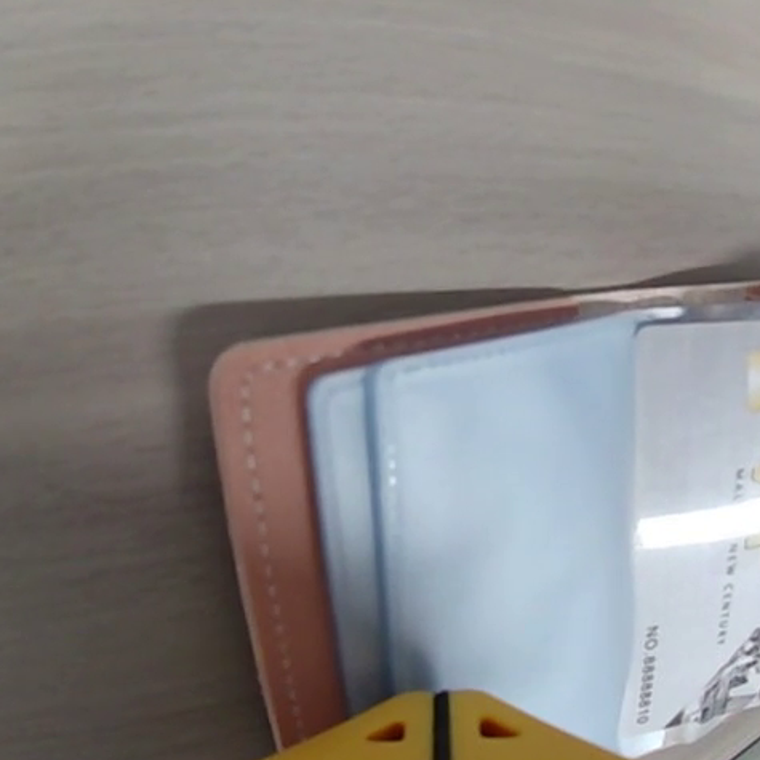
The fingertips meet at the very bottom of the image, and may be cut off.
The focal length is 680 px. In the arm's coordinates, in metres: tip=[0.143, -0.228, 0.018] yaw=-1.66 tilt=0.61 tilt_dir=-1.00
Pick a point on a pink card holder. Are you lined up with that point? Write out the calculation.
Pink card holder: at (252, 556)
Where the gripper would land if lowered straight down: (397, 694)
Offset right in the image ~ -0.024 m
Offset up in the image ~ 0.030 m
Image right, in the arm's axes = (cos(yaw), sin(yaw)) = (cos(-1.66), sin(-1.66)) = (-0.089, -0.996)
Image up, in the arm's axes = (-sin(yaw), cos(yaw)) = (0.996, -0.089)
Move = offset right * image right + offset up * image up = -0.024 * (-0.089, -0.996) + 0.030 * (0.996, -0.089) = (0.032, 0.021) m
New position = tip + move = (0.143, -0.228) + (0.032, 0.021) = (0.175, -0.207) m
Length of the move = sqrt(0.032**2 + 0.021**2) = 0.038 m
Lined up (within 0.02 m)? 0.038 >= 0.02, so no
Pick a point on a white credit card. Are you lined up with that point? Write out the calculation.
White credit card: at (733, 540)
Where the gripper would land if lowered straight down: (397, 694)
Offset right in the image ~ 0.060 m
Offset up in the image ~ 0.020 m
Image right, in the arm's axes = (cos(yaw), sin(yaw)) = (cos(-1.66), sin(-1.66)) = (-0.089, -0.996)
Image up, in the arm's axes = (-sin(yaw), cos(yaw)) = (0.996, -0.089)
Move = offset right * image right + offset up * image up = 0.060 * (-0.089, -0.996) + 0.020 * (0.996, -0.089) = (0.015, -0.062) m
New position = tip + move = (0.143, -0.228) + (0.015, -0.062) = (0.158, -0.290) m
Length of the move = sqrt(0.015**2 + (-0.062)**2) = 0.064 m
Lined up (within 0.02 m)? 0.064 >= 0.02, so no
